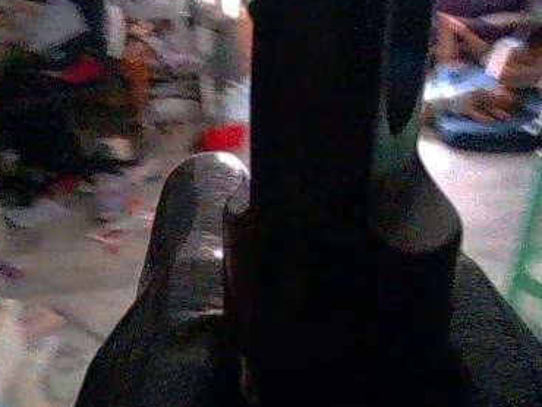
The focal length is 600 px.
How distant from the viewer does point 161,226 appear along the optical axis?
0.091 meters

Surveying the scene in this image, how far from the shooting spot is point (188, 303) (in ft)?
0.213

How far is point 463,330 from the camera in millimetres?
65

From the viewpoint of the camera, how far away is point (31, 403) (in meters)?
1.046

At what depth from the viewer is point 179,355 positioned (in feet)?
0.199

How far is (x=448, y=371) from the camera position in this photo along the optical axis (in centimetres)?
6.0

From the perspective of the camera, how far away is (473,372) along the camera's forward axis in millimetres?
60

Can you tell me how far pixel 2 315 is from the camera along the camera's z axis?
0.971 meters
